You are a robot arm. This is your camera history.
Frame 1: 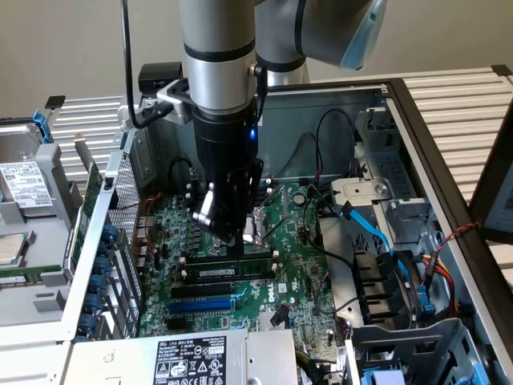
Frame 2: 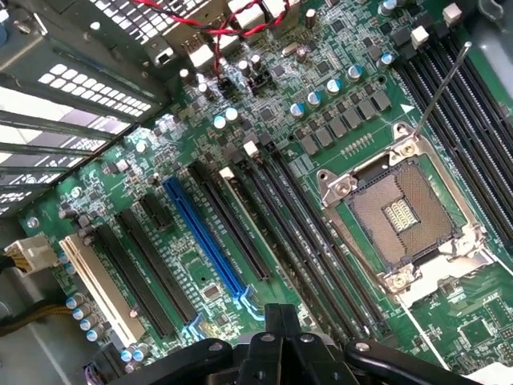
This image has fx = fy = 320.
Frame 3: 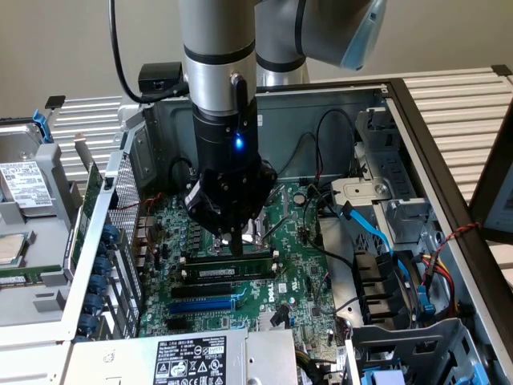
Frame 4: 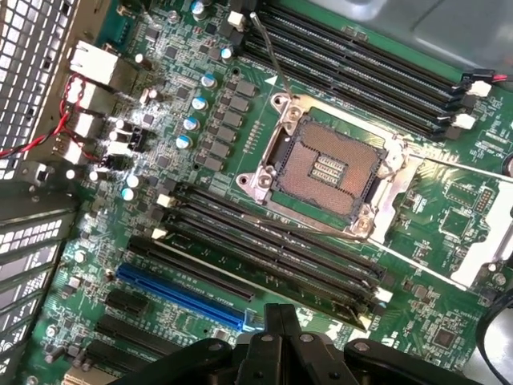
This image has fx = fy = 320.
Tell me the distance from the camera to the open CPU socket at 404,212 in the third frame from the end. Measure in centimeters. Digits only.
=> 20.4
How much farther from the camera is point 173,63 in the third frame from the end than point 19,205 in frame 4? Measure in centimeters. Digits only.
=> 2.7
